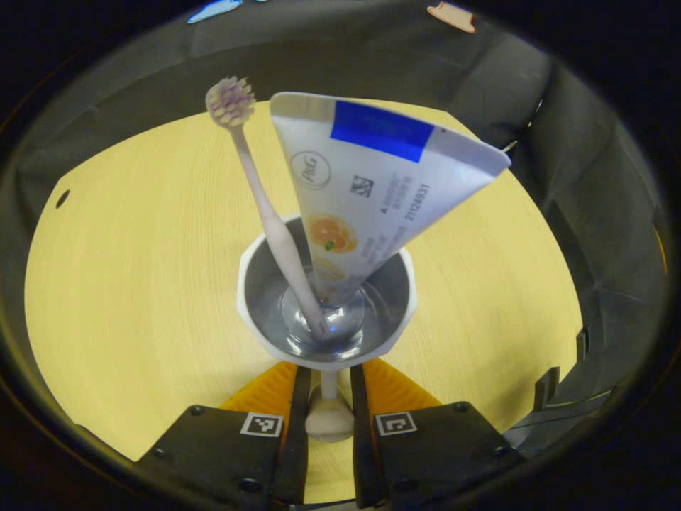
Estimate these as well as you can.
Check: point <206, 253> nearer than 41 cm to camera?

Yes

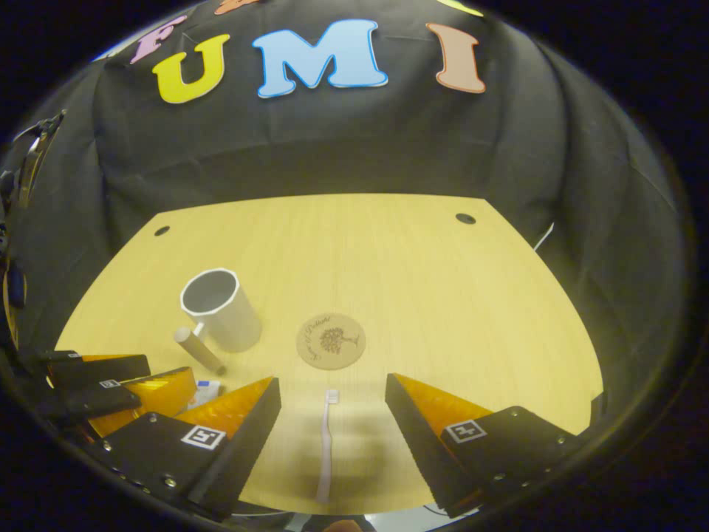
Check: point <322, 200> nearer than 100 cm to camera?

Yes

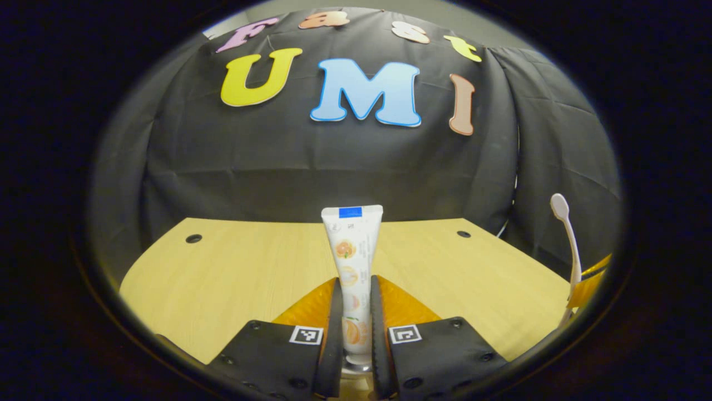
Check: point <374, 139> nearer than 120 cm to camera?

Yes

